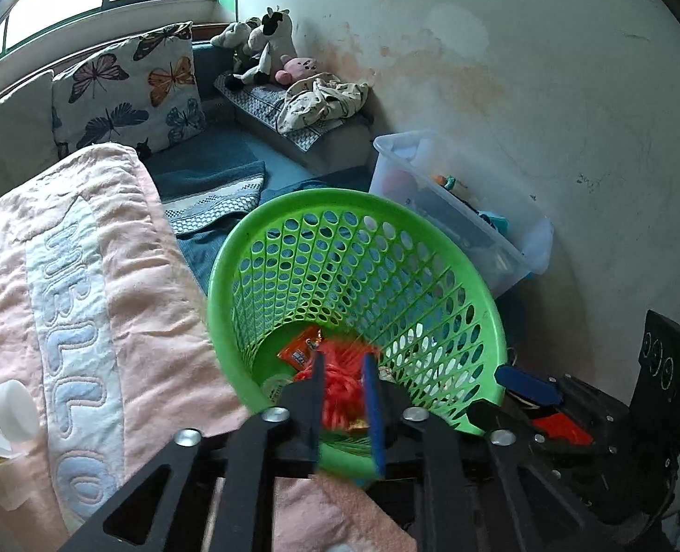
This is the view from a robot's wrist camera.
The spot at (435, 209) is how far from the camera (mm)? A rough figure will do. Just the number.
544

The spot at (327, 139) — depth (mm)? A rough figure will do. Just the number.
784

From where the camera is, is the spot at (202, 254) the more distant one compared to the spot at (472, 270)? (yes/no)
Yes.

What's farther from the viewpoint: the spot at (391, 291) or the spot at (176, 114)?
spot at (176, 114)

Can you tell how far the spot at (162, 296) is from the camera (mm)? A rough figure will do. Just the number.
180

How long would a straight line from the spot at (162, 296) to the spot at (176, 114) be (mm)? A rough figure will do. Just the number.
976

